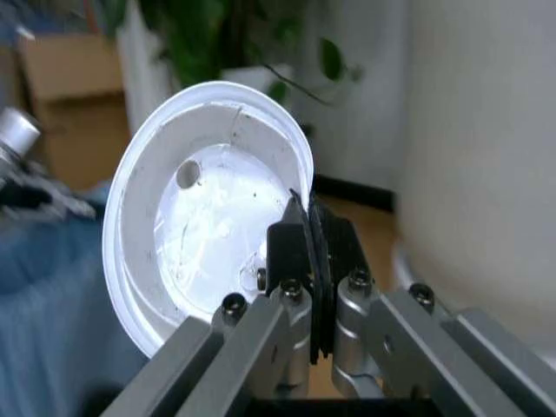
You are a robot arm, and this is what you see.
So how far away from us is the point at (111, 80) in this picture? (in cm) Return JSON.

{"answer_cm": 111.7}

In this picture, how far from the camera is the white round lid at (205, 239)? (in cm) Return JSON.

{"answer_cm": 17.1}

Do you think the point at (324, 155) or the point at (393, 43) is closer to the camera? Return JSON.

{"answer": "point at (393, 43)"}

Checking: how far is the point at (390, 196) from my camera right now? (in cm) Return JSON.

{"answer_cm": 103.0}

